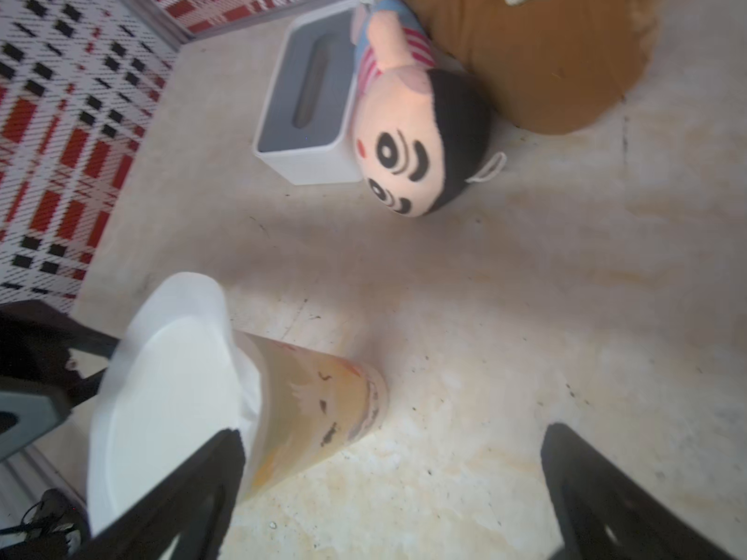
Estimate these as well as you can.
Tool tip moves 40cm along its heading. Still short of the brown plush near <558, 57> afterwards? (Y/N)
N.

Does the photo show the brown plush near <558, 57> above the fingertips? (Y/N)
Y.

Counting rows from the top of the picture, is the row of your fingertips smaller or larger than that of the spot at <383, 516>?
Smaller.

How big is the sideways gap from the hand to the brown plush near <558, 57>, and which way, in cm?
right 11.0

